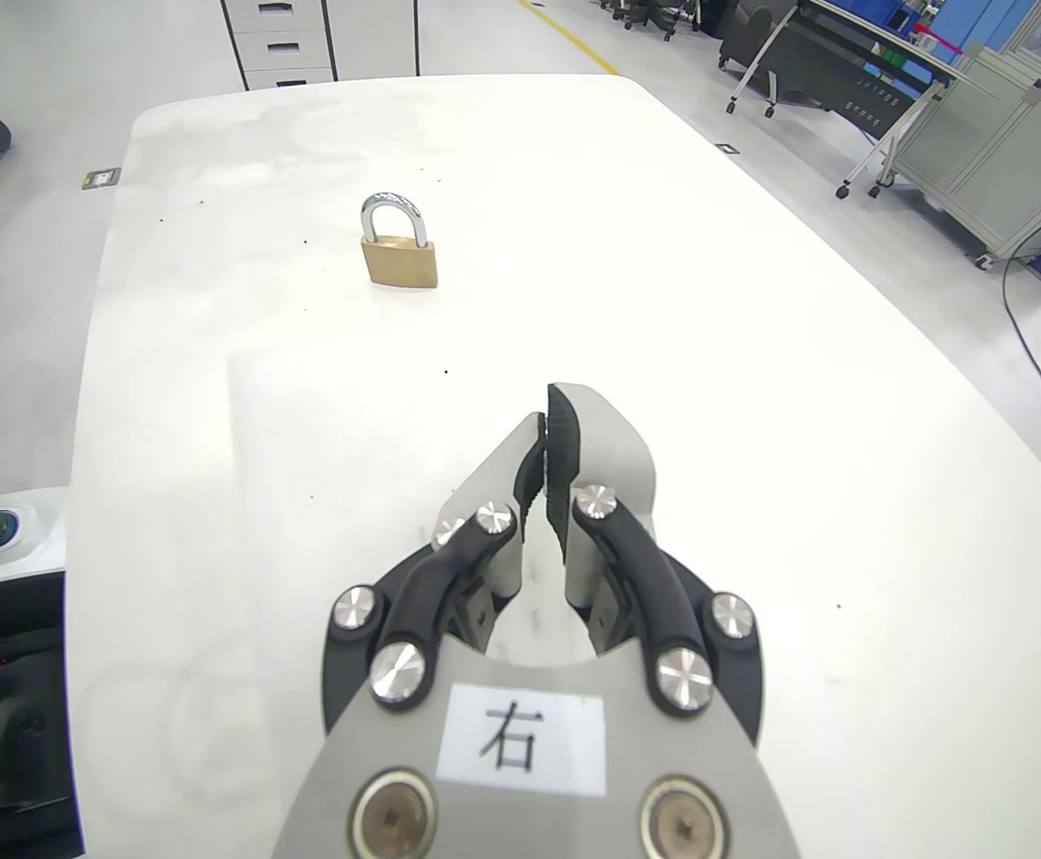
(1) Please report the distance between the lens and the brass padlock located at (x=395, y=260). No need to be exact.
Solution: The depth is 25cm.
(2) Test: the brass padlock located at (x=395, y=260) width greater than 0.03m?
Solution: Yes
